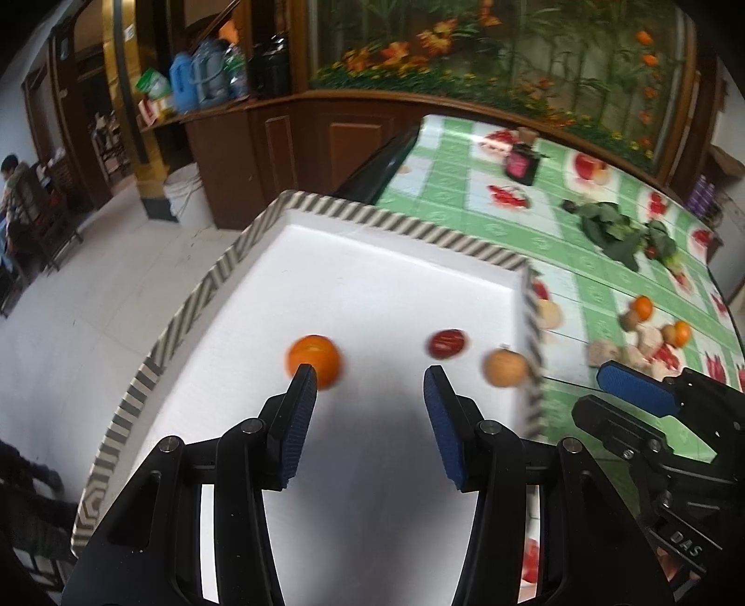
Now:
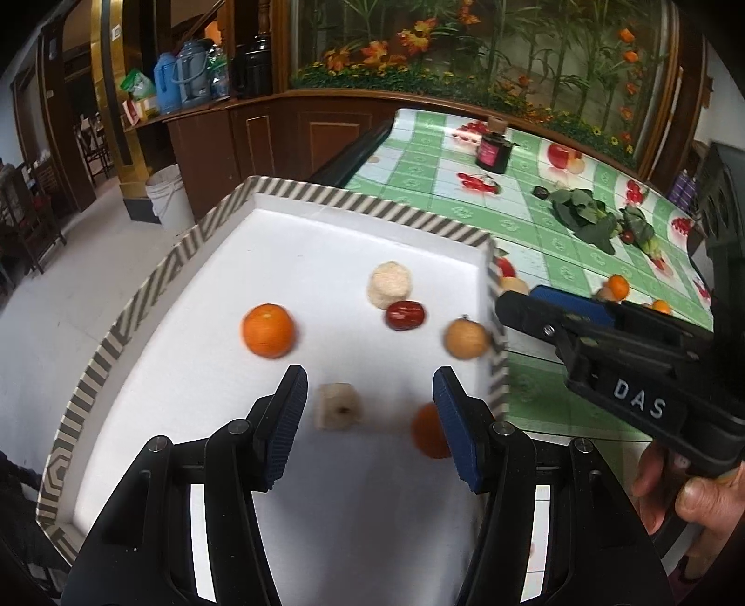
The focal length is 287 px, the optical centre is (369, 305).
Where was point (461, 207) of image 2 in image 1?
[494, 223]
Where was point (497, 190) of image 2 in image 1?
[527, 204]
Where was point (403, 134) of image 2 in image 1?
[431, 142]
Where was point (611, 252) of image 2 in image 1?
[636, 269]
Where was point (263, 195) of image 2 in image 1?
[297, 211]
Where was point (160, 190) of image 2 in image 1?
[178, 190]
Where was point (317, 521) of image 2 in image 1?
[363, 546]
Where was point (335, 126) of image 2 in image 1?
[356, 127]
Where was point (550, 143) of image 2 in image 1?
[575, 153]
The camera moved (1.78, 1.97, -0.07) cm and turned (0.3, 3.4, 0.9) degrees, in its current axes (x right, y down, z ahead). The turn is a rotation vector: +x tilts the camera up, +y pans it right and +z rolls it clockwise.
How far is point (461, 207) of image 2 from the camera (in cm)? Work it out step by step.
In image 1: (494, 223)
Lens distortion: too large to triangulate
Estimated depth: about 31.3 cm
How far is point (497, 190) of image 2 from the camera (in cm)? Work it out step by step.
In image 1: (527, 204)
Lens distortion: too large to triangulate
Estimated depth: about 36.0 cm
